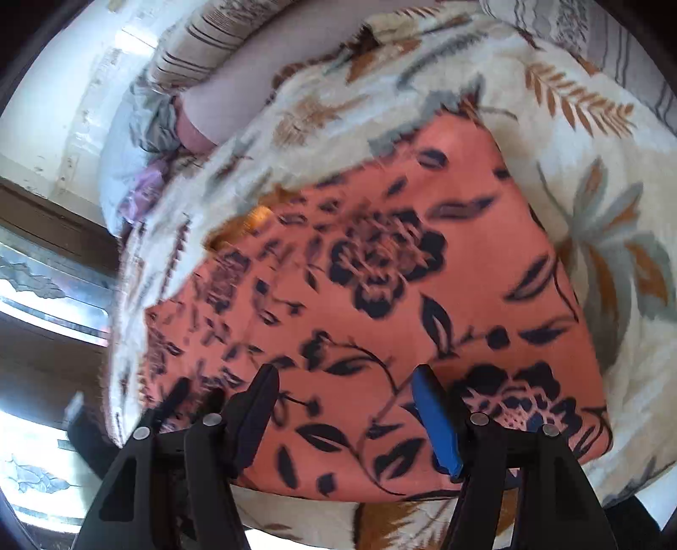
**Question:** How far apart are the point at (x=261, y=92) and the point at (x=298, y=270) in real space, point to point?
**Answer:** Somewhere around 0.49 m.

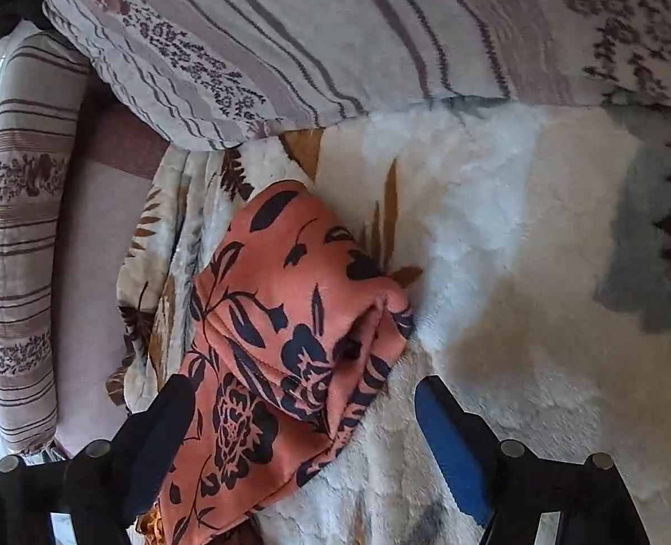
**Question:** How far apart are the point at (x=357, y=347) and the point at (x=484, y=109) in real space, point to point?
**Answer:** Somewhere around 0.12 m.

